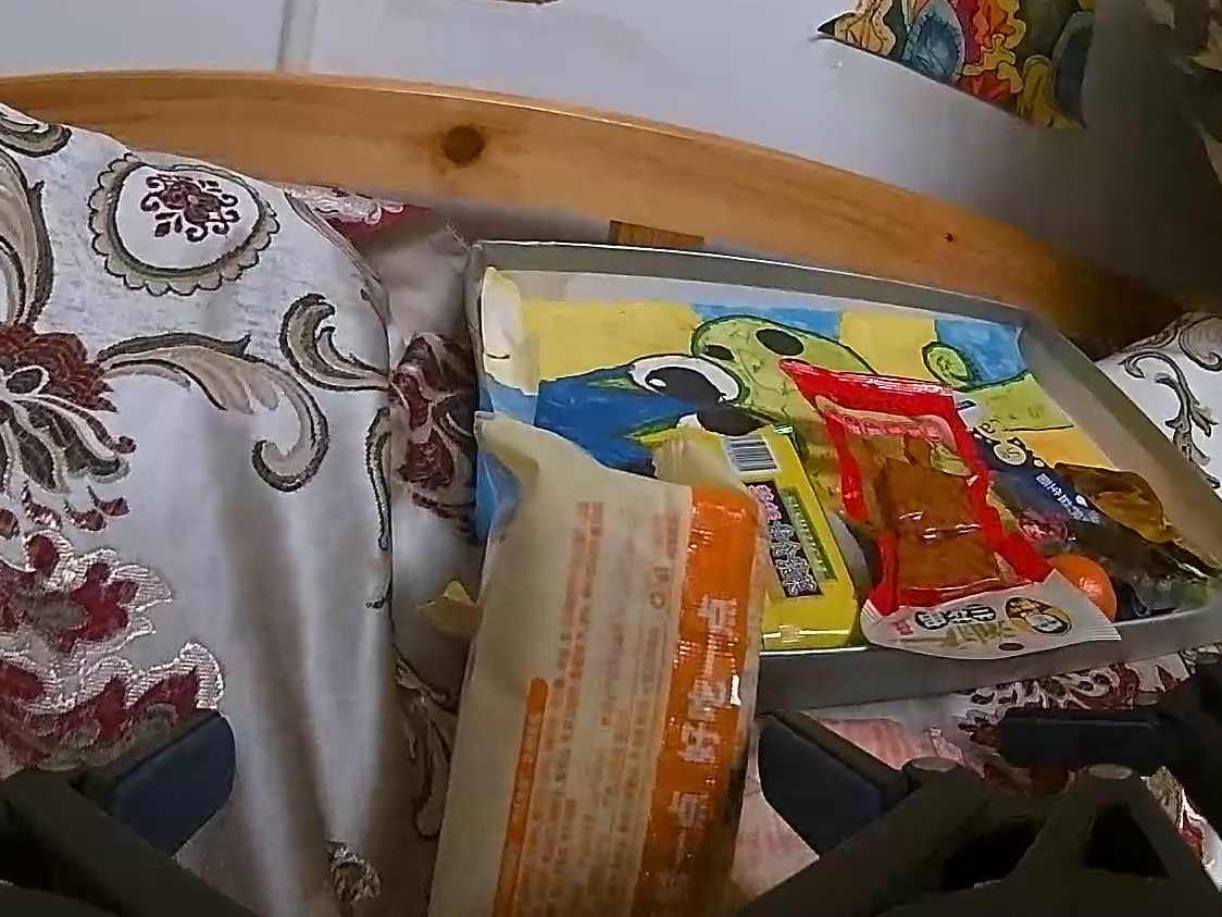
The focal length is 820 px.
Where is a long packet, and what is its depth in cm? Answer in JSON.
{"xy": [598, 766], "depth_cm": 14.2}
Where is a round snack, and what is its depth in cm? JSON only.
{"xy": [1099, 579], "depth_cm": 23.4}
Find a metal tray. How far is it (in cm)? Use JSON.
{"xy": [858, 672], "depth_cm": 20.7}
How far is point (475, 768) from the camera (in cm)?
14.8
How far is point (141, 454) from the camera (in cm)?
18.3
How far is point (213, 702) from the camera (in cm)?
16.0
